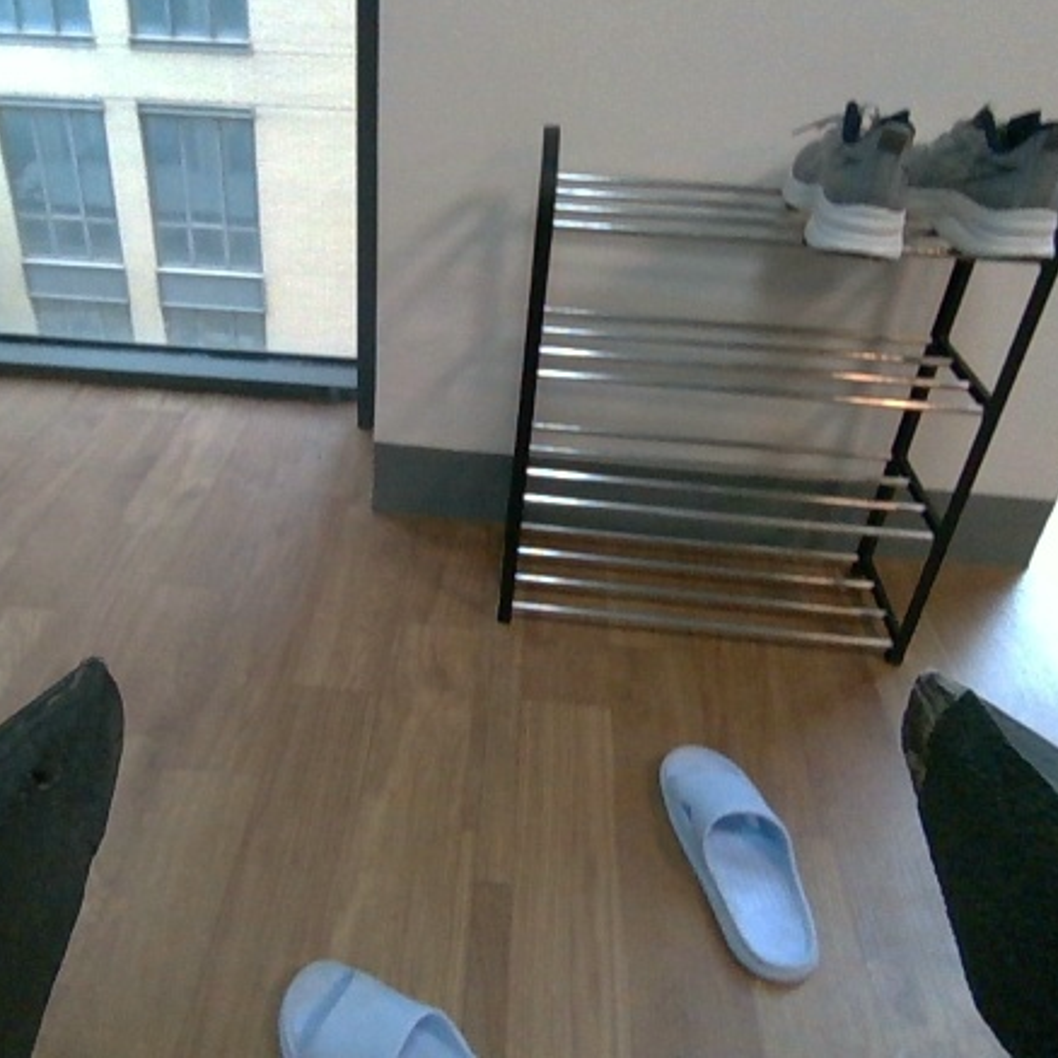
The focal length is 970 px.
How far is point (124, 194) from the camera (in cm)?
171.4
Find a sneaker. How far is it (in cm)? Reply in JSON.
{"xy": [989, 182], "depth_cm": 79.2}
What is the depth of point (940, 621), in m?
1.173
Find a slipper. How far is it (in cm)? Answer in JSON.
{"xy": [737, 841], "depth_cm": 88.5}
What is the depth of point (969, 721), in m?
0.089
